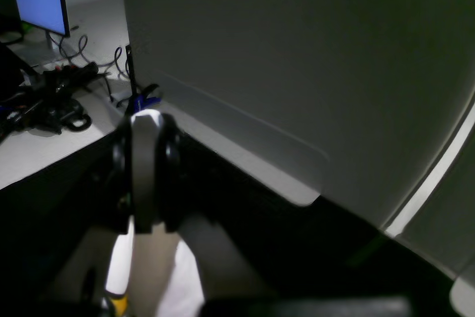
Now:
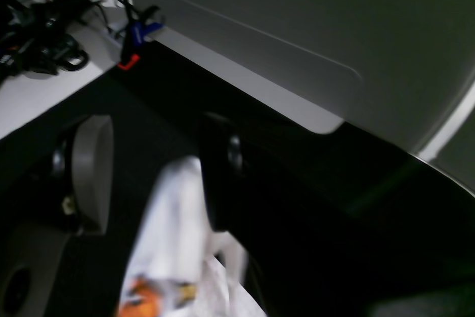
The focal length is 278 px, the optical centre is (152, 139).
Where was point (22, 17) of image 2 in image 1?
[33, 81]
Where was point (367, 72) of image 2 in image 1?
[336, 155]
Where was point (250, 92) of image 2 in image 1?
[237, 164]
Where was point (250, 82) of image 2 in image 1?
[237, 155]
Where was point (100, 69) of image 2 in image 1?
[101, 132]
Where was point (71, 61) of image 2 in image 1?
[74, 123]
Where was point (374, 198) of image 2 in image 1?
[351, 269]
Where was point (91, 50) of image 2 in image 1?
[93, 115]
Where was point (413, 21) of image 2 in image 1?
[367, 118]
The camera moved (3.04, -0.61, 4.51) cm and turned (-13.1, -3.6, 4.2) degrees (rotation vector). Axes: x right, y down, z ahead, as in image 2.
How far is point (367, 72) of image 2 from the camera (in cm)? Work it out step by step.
Same point in image 1: (336, 155)
Lens distortion: small
Without the rotation = (336, 155) rotated by (13.1, 3.6, -4.2) degrees = (365, 75)
Shift in y = 75 - 72 = 3 px, too small to triangulate
Depth by eye: about 38.4 cm
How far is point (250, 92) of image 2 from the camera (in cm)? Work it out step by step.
Same point in image 1: (237, 164)
Lens distortion: small
Without the rotation = (237, 164) rotated by (13.1, 3.6, -4.2) degrees = (257, 93)
Shift in x = 257 - 250 = 7 px, too small to triangulate
Depth by eye: about 53.9 cm
